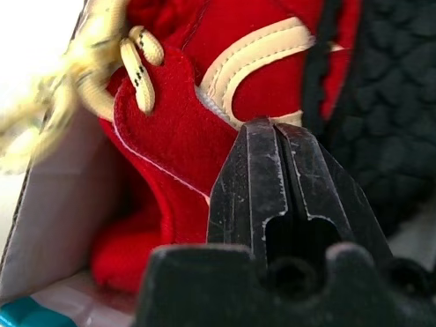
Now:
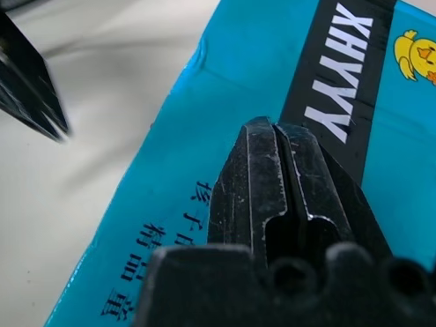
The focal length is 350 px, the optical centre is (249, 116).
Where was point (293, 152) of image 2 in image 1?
on the gripper
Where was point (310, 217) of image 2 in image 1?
on the gripper
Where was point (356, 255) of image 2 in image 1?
on the gripper
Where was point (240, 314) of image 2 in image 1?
on the gripper
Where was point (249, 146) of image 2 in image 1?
on the gripper
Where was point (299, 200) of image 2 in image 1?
on the gripper
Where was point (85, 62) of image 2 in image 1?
out of view
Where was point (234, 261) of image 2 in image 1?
on the gripper
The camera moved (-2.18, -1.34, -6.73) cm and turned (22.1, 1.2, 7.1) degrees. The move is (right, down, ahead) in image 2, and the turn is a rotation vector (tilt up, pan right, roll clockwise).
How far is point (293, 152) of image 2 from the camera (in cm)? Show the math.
In image 1: it moves with the camera, so can't triangulate
Depth by eye ≈ 8.1 cm
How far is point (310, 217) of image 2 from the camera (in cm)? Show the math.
In image 1: it moves with the camera, so can't triangulate
Depth by eye ≈ 6.1 cm
